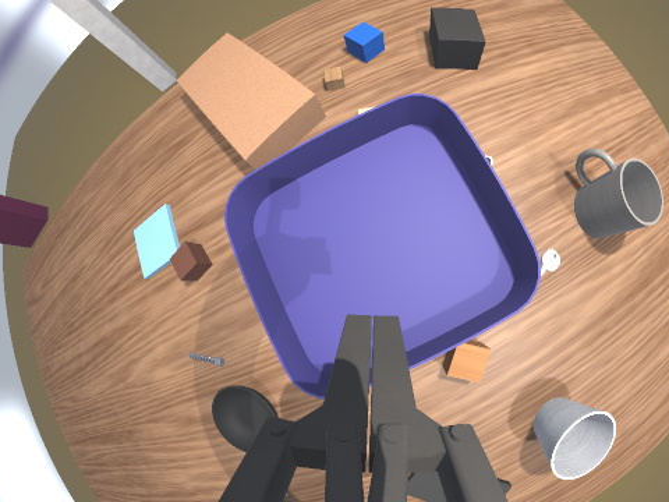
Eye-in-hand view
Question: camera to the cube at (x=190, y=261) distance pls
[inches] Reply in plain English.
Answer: Maybe 13.7 inches.

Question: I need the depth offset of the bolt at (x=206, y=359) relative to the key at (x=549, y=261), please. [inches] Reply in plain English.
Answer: My estimate is 3.1 inches.

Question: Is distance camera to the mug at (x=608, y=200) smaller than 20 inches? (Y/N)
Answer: Y

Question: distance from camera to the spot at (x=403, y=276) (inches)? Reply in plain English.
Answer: The camera is 12.6 inches from the spot at (x=403, y=276).

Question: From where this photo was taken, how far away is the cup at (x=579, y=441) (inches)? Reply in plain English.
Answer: 8.4 inches, roughly.

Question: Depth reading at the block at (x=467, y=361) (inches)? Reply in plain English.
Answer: I'd estimate 10.3 inches.

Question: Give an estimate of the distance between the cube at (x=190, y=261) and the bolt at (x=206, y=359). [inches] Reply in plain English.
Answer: Estimated: 5.2 inches.

